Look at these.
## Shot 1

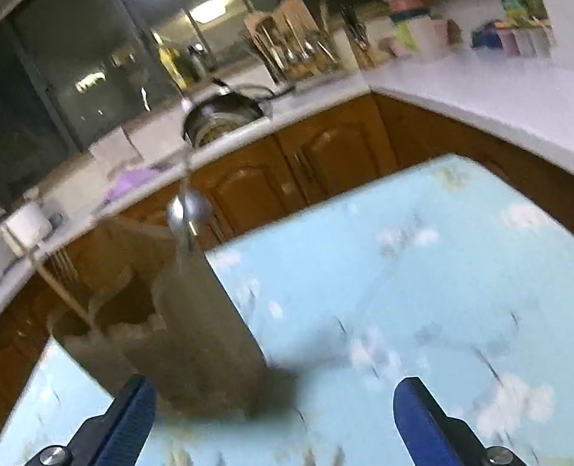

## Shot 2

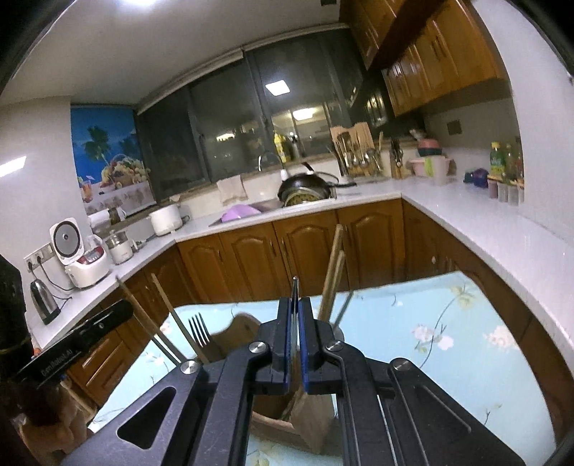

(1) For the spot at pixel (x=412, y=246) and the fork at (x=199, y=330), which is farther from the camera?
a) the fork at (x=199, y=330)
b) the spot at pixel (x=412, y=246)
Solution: b) the spot at pixel (x=412, y=246)
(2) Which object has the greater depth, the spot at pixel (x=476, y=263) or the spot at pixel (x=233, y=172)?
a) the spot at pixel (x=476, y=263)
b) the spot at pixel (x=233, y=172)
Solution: b) the spot at pixel (x=233, y=172)
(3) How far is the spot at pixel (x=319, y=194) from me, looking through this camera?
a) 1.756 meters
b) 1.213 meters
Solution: b) 1.213 meters
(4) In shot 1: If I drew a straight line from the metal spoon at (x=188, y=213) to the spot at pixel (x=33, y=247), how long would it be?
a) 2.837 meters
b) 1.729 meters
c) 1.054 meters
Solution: b) 1.729 meters
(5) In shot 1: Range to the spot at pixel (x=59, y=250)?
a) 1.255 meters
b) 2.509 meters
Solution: a) 1.255 meters
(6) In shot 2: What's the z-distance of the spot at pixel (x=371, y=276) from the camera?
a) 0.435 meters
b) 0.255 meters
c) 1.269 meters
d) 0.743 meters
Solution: c) 1.269 meters
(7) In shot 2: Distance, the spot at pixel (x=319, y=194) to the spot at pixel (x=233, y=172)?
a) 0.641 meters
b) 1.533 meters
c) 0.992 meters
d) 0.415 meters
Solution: c) 0.992 meters
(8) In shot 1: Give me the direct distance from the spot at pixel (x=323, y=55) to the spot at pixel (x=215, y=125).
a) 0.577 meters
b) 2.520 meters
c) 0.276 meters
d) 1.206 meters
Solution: a) 0.577 meters
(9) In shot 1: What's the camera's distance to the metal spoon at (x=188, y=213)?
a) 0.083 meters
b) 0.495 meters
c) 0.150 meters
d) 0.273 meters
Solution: d) 0.273 meters
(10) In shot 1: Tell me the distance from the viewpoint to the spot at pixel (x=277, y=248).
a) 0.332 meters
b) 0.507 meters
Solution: b) 0.507 meters
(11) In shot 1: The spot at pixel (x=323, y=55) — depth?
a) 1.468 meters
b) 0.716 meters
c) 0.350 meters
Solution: a) 1.468 meters
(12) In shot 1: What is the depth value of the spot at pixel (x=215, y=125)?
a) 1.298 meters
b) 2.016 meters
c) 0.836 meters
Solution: a) 1.298 meters
